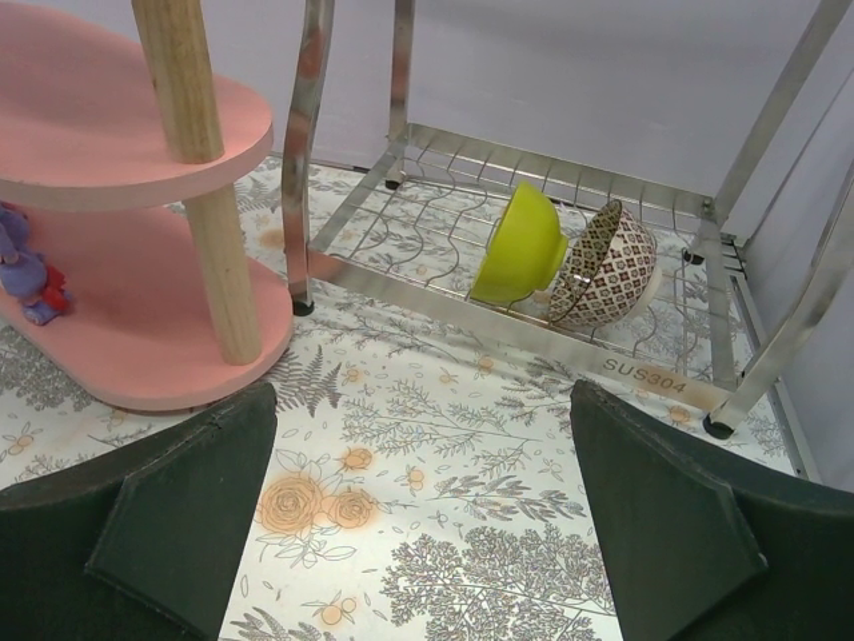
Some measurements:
**Question:** The wooden post near 170,26 won't move. To reach it, does the top tier near 82,130 go up or down in the image?
**Answer:** Up

**Question:** If the gripper moves to the left, does it get farther from the top tier near 82,130? Return a boolean.
**Answer:** False

**Question:** As pictured, is the wooden post near 170,26 to the right or the left of the gripper fingers?
**Answer:** Left

